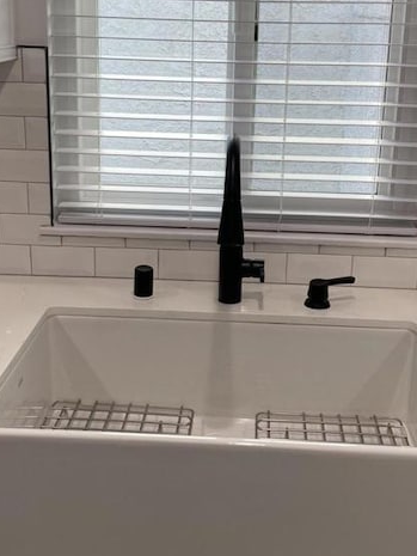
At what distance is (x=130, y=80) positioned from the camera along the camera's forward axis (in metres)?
1.68

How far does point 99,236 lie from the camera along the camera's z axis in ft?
5.80

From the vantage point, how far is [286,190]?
5.78ft

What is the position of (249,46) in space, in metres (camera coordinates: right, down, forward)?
(0.09, -0.52, 1.65)

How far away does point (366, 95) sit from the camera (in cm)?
168

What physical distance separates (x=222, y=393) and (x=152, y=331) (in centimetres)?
21

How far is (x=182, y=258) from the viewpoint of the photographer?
178cm

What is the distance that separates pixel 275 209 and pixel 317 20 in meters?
0.44

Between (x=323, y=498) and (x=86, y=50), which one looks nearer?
(x=323, y=498)

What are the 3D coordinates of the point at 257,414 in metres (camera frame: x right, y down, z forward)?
(0.11, 0.30, 1.71)

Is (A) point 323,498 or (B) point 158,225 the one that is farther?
(B) point 158,225

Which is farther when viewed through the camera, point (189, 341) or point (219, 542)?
point (189, 341)

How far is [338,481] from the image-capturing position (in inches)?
46.3

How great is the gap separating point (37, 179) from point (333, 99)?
702 mm

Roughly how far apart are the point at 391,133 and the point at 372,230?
0.75 ft

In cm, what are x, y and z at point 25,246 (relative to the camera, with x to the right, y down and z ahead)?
(-43, -7, 179)

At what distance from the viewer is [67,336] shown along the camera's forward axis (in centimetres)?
166

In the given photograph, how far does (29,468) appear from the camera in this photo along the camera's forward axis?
1204 millimetres

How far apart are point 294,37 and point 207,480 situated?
38.1 inches

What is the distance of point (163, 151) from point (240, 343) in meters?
0.48

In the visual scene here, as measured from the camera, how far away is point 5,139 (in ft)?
5.61
